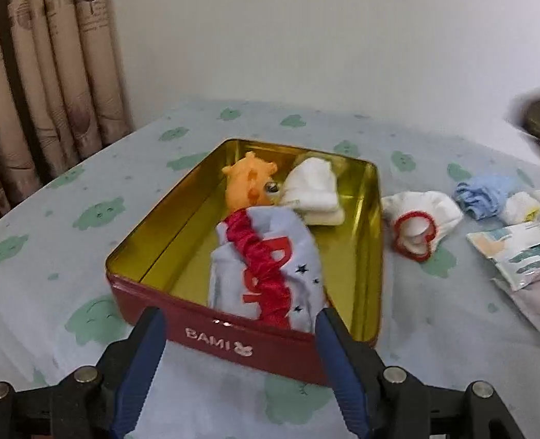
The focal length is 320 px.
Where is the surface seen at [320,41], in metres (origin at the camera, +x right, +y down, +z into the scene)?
(0.104, -0.345, 0.544)

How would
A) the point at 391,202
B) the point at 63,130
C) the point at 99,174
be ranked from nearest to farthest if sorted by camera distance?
the point at 391,202
the point at 99,174
the point at 63,130

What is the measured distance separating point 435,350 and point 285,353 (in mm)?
125

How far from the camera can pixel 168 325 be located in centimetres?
18.9

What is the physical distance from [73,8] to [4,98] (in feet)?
0.923

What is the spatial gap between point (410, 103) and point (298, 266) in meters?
0.493

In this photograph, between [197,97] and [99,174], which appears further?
[197,97]

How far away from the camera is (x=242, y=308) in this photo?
7.96 inches

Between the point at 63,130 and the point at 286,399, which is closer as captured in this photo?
the point at 286,399

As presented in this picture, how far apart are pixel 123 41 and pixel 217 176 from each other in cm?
61.0

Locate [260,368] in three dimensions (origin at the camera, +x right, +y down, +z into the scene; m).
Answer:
(-0.004, 0.095, 0.187)

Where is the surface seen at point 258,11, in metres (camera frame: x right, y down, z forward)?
(-0.013, -0.419, 0.540)

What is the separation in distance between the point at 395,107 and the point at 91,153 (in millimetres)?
737

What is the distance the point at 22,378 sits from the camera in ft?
0.736

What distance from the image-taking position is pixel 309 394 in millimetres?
176

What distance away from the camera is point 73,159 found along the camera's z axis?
69.3 centimetres

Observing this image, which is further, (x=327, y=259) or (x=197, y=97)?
(x=197, y=97)

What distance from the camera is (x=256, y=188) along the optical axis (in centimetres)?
27.8

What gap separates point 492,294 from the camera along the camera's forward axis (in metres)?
0.246

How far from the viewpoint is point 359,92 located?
1.898 feet

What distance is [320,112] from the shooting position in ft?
1.987

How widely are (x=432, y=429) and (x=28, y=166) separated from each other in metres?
0.789

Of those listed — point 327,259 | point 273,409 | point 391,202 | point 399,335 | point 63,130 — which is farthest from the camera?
point 63,130
